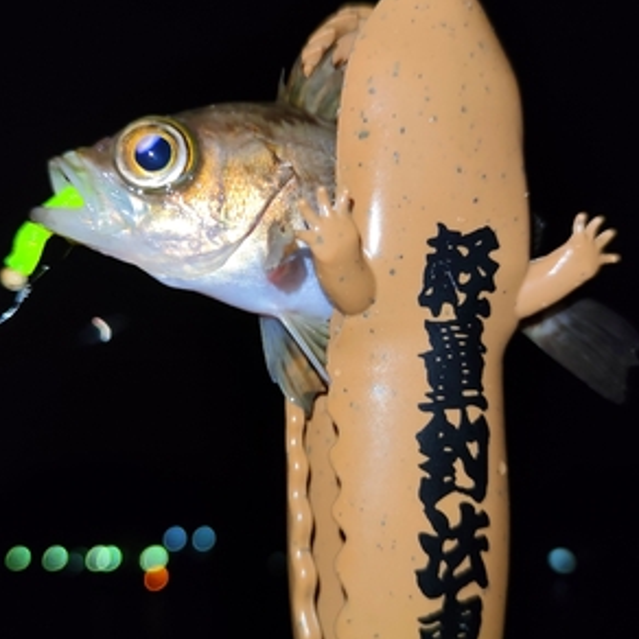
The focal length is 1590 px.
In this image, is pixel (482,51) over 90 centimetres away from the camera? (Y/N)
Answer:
N.
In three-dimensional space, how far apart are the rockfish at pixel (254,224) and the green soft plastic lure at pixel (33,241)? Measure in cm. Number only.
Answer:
5.4
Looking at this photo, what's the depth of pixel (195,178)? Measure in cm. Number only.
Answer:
35.2
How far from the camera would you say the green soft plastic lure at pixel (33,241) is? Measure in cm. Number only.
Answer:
36.9
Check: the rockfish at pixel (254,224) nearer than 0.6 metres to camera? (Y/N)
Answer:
Y.
